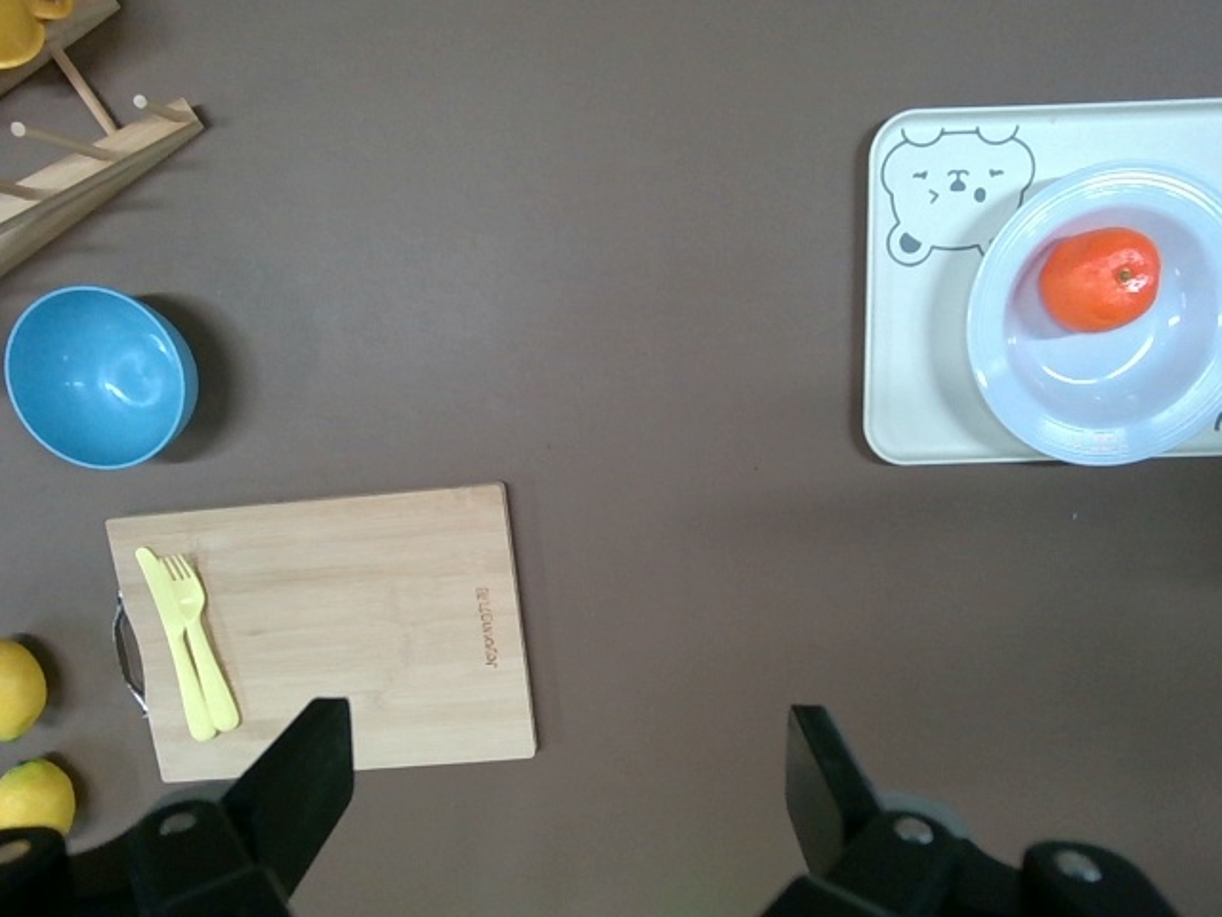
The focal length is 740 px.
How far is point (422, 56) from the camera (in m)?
0.549
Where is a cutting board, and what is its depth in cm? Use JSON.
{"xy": [375, 602], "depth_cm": 61.0}
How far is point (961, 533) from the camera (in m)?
0.605
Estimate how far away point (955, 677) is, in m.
0.625
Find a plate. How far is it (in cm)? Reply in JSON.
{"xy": [1117, 396], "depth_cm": 58.3}
